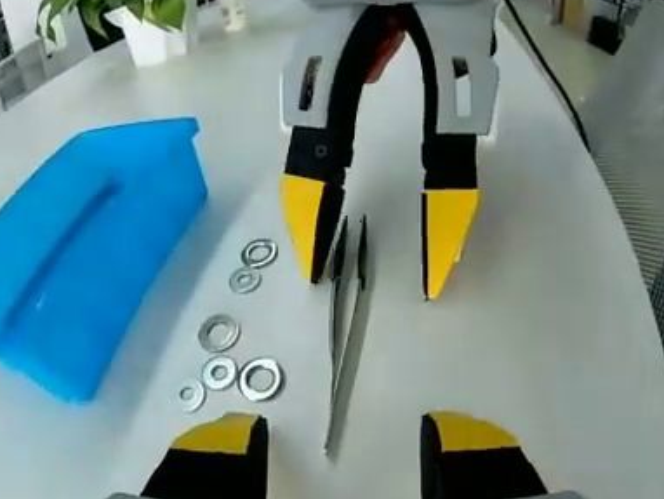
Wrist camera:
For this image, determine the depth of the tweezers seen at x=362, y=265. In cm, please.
17.3 centimetres
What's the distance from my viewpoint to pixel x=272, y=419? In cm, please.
12.6 centimetres
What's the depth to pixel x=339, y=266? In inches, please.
7.0 inches
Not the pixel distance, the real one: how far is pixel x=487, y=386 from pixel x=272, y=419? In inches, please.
3.3 inches
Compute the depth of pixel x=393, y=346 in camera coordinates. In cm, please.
14.5 centimetres
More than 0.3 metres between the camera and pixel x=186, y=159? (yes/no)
no
